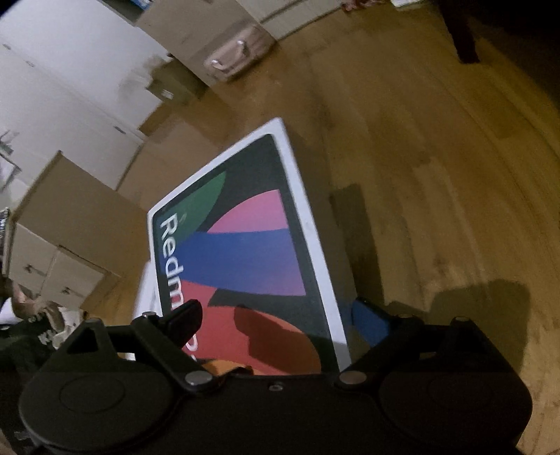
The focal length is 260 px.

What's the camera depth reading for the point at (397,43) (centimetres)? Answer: 37.3 centimeters
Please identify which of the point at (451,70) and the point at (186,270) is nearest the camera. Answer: the point at (186,270)
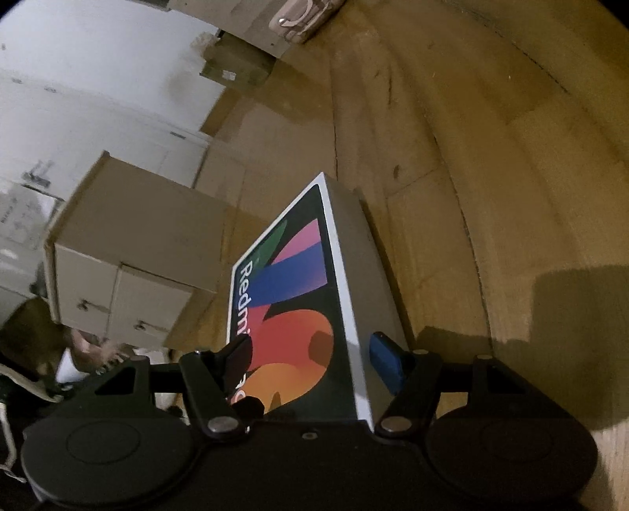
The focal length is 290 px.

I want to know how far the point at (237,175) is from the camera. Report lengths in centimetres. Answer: 75.4 centimeters
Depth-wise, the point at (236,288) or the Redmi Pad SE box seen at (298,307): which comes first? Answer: the Redmi Pad SE box seen at (298,307)
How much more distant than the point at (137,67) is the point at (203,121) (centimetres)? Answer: 43.1 centimeters
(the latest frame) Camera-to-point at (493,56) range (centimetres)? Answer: 18.1 centimeters
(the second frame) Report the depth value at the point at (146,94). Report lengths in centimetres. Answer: 129.9 centimeters
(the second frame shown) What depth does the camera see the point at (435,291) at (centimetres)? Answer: 19.3 centimeters
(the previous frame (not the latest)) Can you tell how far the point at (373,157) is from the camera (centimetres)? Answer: 28.7 centimeters
